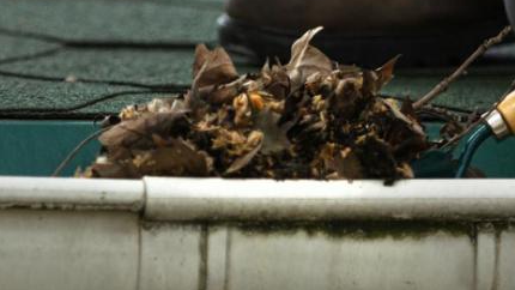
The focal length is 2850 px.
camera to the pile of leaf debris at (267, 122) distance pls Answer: 163.2 cm
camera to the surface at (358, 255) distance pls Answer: 159.4 cm
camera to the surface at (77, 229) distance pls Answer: 157.8 cm
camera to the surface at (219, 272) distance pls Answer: 158.7 cm
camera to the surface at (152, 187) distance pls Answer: 157.0 cm
